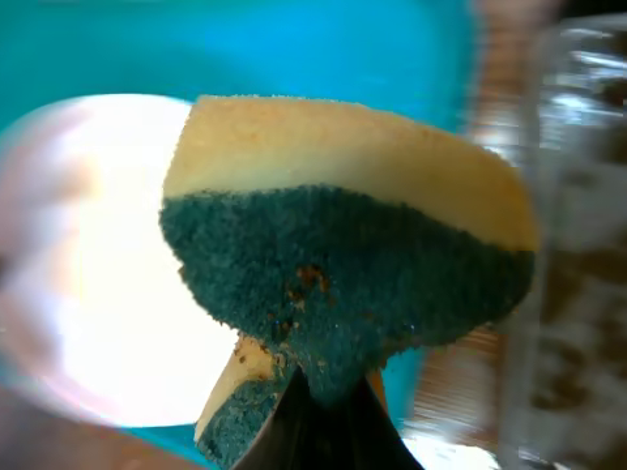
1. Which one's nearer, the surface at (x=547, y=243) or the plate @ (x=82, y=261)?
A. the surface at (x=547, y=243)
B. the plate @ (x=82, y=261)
A
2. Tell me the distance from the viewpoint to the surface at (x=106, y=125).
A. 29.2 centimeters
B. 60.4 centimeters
A
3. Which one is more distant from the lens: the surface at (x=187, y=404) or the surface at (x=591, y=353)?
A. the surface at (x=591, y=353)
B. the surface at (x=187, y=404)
B
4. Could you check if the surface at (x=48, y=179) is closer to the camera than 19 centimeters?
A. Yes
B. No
B
